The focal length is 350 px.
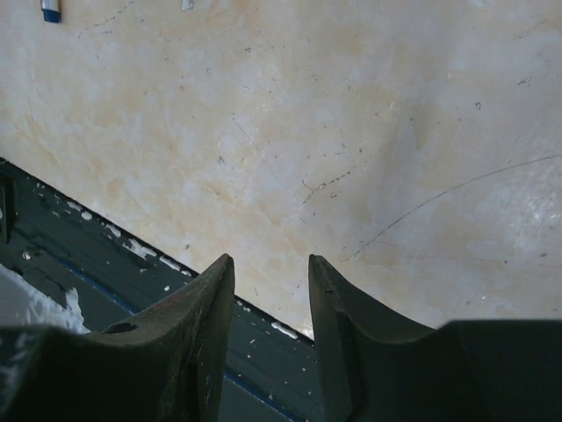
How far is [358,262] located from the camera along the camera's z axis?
0.190m

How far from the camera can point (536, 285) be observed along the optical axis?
6.08 inches

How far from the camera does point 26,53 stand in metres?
0.266

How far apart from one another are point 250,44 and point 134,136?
108 mm

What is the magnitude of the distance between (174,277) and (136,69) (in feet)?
0.478

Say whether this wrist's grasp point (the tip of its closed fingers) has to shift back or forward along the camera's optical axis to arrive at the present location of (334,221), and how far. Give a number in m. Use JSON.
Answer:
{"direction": "forward", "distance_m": 0.041}

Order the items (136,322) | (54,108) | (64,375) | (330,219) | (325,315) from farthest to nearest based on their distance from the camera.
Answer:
(54,108) > (330,219) > (325,315) > (136,322) > (64,375)

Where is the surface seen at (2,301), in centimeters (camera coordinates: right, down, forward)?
(-31.3, 9.8, 38.2)

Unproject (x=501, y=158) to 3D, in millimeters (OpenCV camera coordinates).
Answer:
(96, -24, 148)

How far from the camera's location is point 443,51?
147 millimetres

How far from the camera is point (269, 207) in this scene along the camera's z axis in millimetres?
206

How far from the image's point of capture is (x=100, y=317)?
30.3 centimetres

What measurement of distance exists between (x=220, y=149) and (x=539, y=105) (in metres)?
0.159

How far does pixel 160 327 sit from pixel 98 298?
0.867ft

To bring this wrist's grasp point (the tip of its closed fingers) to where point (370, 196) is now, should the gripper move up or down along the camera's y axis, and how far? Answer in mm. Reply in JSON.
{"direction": "up", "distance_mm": 29}

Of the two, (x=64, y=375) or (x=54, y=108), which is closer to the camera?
(x=64, y=375)

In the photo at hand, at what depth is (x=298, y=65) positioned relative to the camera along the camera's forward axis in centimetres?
17.6

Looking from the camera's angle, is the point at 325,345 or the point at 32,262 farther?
the point at 32,262

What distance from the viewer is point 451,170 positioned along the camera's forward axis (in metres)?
0.158

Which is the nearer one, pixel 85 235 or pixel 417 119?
pixel 417 119

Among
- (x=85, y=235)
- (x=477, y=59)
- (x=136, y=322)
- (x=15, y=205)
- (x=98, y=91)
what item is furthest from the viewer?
(x=15, y=205)

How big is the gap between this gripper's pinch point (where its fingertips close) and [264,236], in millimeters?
64

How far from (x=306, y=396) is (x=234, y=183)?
14.8 cm

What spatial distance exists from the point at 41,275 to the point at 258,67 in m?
0.295

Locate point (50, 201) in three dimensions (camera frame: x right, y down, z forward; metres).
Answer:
(-0.204, -0.011, 0.301)

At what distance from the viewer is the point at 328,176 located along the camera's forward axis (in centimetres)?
18.4

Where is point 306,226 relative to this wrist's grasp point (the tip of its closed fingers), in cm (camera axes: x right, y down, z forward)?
(1.8, -1.3, 4.9)
